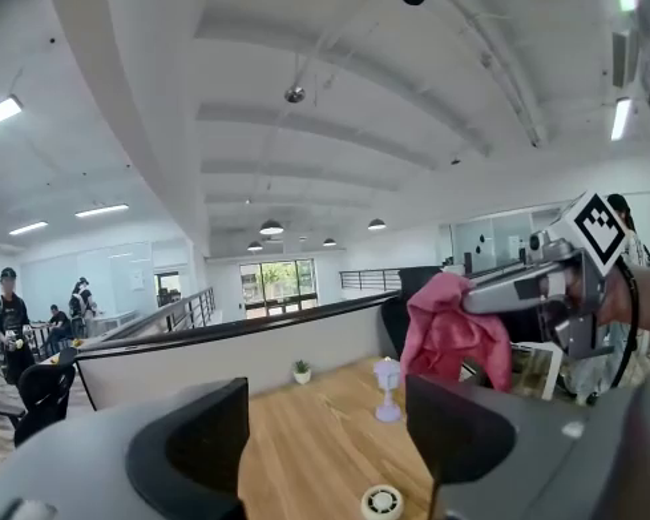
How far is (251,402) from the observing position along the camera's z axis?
585 millimetres

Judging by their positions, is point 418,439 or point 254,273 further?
point 254,273

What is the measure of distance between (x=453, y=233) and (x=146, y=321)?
23.550 ft

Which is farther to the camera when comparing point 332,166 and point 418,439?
point 332,166

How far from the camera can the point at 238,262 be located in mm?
6442

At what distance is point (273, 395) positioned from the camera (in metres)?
0.626

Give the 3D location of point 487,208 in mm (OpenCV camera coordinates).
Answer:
(4216, -1470, 4367)

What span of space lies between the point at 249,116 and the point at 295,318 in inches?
132.28

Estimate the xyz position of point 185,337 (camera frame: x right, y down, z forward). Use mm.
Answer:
(-508, 267, 609)

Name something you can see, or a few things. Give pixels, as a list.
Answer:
- fan (376,518)

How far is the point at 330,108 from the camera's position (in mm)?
2919

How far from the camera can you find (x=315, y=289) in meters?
6.504

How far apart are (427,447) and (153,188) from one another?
2.363m

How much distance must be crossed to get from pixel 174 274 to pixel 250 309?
105.08 inches

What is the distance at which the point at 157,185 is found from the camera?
5.163 ft

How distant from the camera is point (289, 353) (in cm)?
73.0

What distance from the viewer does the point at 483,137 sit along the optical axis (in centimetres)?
331.9

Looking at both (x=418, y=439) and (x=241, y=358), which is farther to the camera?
(x=241, y=358)
